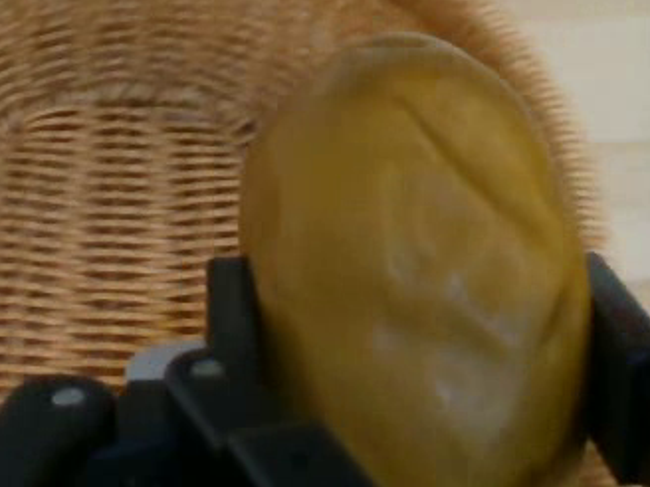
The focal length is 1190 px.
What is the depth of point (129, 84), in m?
0.404
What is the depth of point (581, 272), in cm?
16.4
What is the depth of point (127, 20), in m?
0.401
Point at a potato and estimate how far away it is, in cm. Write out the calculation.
Pixel: (415, 266)
Edges: (269, 328), (578, 230)
Apparent size = sqrt((578 - 269)**2 + (328 - 230)**2) = 324 px
Actual size ~ 4.5 cm
Distance = focal length * actual size / apparent size = 1190 * 4.5 / 324 = 16.5 cm
